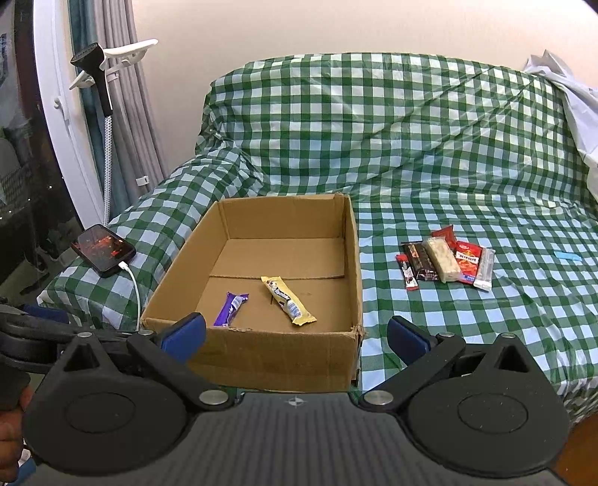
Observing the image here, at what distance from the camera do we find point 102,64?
21.09 inches

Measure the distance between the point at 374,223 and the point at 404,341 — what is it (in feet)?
1.96

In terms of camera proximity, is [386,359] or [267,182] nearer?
[386,359]

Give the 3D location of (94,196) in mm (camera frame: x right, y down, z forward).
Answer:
(-872, -233, 961)

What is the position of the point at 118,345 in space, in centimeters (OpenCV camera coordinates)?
(-6.3, 3.4, 8.0)

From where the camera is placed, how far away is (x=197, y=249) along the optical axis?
0.49 m

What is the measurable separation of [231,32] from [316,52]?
320 mm

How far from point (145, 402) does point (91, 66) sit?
0.94 m

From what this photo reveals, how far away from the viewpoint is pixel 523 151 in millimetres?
625

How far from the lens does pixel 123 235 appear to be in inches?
16.94

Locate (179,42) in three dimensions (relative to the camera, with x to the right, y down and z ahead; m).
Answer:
(-0.455, -0.805, 0.789)

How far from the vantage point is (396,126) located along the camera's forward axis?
704 mm

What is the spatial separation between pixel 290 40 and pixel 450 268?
0.85 metres

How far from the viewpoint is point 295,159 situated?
0.80 m

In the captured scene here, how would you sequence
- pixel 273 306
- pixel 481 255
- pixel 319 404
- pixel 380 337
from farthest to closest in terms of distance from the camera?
pixel 481 255, pixel 273 306, pixel 380 337, pixel 319 404

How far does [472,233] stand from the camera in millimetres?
590

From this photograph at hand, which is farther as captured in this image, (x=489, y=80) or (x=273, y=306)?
(x=489, y=80)

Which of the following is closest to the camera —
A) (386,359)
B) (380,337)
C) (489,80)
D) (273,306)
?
(386,359)

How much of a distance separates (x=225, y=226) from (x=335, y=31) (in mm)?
734

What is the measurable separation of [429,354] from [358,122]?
0.77 metres

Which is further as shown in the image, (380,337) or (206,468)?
(380,337)

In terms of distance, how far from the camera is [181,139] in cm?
104.1

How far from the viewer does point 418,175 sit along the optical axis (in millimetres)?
736
